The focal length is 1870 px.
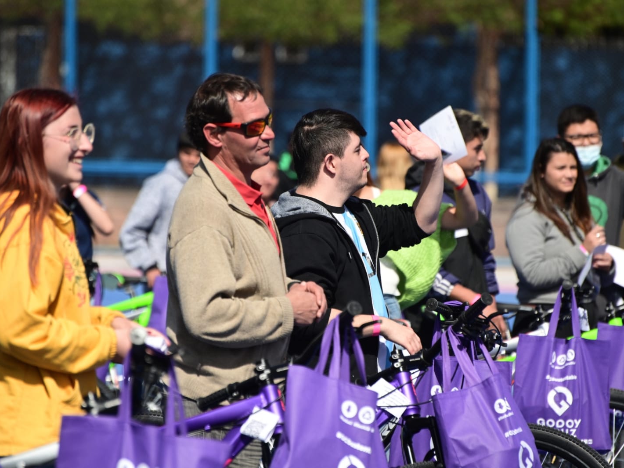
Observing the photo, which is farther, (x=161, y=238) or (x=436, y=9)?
(x=436, y=9)

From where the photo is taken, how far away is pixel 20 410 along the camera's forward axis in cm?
516

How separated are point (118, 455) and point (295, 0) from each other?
95.9 feet

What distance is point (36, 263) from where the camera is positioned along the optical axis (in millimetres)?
5030

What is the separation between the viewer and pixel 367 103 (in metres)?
26.0

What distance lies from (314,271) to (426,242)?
235cm

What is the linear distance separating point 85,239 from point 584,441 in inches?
191

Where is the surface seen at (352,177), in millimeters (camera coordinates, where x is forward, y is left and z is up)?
(7214, -157, 219)

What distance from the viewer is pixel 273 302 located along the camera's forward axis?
5.81 metres

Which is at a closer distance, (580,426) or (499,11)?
(580,426)

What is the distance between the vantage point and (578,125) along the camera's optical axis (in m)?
12.4

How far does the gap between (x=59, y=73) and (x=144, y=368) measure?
1045 inches

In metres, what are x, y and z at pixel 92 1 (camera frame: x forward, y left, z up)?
(31.39, 3.68, 3.88)

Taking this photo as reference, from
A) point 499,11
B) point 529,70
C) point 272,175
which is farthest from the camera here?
point 499,11

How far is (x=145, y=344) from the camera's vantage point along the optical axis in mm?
5099

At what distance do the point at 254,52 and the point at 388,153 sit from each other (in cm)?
2477

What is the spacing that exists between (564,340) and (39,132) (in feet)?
11.2

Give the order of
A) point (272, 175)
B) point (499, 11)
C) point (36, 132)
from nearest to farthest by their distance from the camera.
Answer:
point (36, 132) → point (272, 175) → point (499, 11)

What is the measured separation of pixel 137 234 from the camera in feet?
44.8

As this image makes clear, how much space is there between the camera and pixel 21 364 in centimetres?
518

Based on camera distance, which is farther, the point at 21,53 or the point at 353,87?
the point at 353,87

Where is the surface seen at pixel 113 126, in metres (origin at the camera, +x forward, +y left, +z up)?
(32.83, 3.47, 1.89)

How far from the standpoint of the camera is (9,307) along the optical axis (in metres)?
4.92
